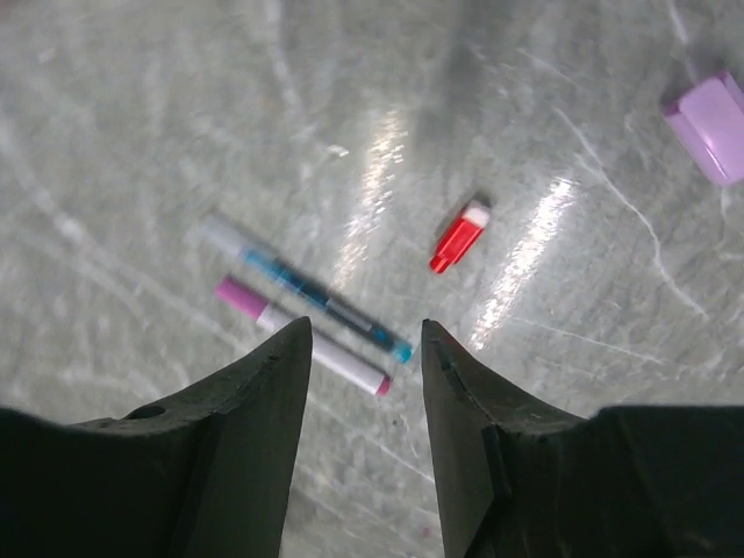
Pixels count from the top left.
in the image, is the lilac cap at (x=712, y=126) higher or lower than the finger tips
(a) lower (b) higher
(b) higher

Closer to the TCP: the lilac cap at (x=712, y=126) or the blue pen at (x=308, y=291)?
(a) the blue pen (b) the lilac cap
(a) the blue pen

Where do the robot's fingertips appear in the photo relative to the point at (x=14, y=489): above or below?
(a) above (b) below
(a) above

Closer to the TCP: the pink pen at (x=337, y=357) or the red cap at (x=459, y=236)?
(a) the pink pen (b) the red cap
(b) the red cap

